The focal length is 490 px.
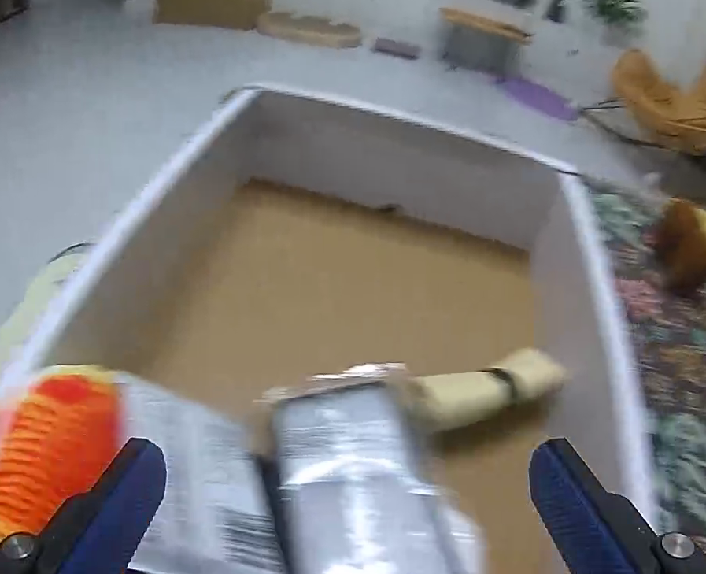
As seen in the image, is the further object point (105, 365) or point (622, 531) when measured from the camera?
point (105, 365)

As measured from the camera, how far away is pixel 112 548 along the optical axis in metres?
0.08

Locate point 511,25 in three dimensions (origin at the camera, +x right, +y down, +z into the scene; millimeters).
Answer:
(883, -1462, 2325)

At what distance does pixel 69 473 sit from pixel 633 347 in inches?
16.93

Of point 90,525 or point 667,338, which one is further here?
point 667,338

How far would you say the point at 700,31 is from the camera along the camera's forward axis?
1.98 meters

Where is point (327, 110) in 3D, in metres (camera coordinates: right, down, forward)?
(-0.022, -0.150, 0.395)

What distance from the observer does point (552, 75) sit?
2436 millimetres

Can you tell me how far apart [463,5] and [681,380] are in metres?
2.58

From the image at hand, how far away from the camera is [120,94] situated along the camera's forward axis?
1.72 metres

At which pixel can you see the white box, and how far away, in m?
(149, 210), 0.278 m

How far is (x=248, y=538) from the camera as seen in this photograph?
6.73 inches

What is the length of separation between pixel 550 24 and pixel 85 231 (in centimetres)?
251.6

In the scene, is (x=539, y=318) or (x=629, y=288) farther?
(x=629, y=288)

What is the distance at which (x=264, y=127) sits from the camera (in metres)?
0.41

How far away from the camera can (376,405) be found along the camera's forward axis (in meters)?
0.25

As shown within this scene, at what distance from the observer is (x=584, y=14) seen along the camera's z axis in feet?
7.33

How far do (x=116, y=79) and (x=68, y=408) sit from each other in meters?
2.11
